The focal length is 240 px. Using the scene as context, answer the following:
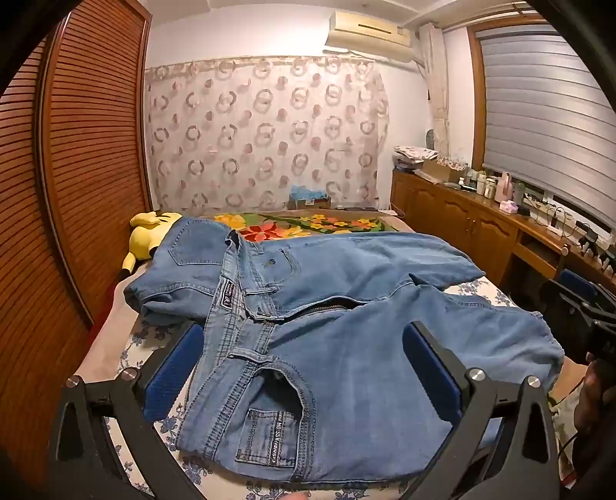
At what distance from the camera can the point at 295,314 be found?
27.8 centimetres

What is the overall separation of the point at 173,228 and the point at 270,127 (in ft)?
5.747

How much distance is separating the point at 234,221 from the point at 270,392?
112.0 cm

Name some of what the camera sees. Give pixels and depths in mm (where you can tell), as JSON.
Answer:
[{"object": "yellow plush toy", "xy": [148, 231], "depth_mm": 837}, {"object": "cluttered wooden counter", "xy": [481, 200], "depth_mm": 1299}, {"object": "floral blanket", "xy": [308, 225], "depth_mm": 1268}, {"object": "slatted wooden wardrobe", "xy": [77, 173]}]

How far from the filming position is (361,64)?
5.317 feet

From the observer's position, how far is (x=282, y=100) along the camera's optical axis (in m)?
1.717

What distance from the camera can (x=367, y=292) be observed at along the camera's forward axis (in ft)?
1.037

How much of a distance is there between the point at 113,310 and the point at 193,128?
5.496 ft

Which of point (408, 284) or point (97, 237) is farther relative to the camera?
point (97, 237)

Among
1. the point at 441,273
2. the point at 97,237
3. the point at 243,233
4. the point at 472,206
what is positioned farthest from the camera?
the point at 472,206

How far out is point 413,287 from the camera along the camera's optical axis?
309 mm

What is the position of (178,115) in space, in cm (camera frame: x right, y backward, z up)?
(-104.6, -157.1, 121.7)

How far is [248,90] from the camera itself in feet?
5.303

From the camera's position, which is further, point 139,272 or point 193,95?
point 193,95

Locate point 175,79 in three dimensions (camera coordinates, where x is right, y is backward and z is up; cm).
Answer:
(-108.7, -140.5, 155.0)

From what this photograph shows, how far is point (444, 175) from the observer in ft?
5.309

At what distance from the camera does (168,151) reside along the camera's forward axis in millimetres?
1690

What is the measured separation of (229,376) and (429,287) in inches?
11.02
